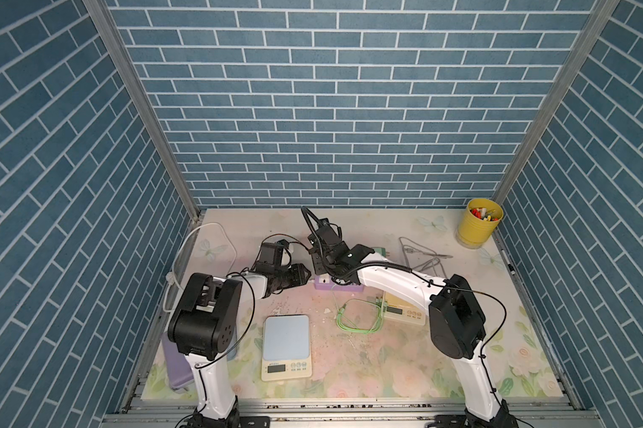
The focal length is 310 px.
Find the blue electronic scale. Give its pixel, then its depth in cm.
(286, 355), 85.6 cm
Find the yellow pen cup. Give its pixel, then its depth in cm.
(480, 219), 101.4 cm
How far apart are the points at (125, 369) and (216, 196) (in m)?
0.65
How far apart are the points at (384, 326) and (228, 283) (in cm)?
53.8
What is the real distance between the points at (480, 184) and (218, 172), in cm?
97.4
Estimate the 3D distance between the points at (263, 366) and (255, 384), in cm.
4.9
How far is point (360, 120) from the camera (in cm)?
96.7
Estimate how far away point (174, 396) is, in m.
0.80
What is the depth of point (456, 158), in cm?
109.1
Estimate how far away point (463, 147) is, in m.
1.05
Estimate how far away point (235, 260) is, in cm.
107.7
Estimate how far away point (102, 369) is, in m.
0.77
